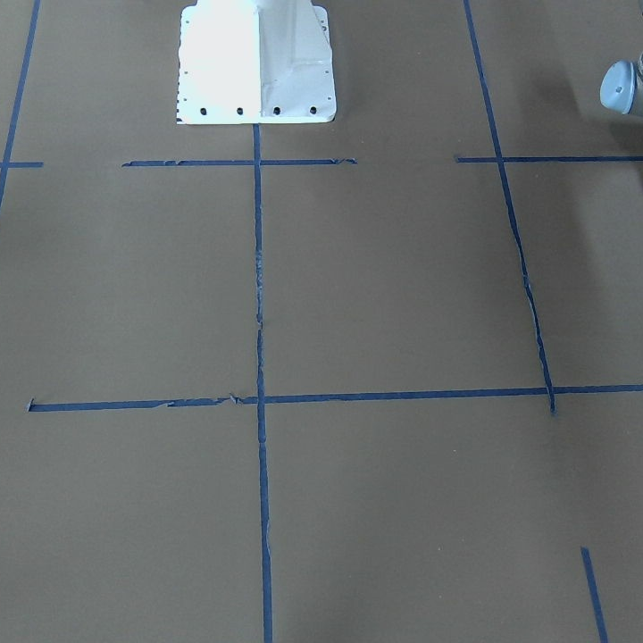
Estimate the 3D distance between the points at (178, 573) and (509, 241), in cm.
67.5
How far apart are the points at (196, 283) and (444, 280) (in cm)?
36.9
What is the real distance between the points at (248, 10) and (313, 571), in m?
0.780
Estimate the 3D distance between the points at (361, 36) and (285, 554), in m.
0.896
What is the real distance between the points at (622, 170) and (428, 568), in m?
0.721
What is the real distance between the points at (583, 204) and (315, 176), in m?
0.435
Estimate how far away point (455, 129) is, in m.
1.049
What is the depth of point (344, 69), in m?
1.081
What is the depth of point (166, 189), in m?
0.971
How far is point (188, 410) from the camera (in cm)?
82.4
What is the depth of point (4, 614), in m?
0.717
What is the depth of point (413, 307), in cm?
90.4
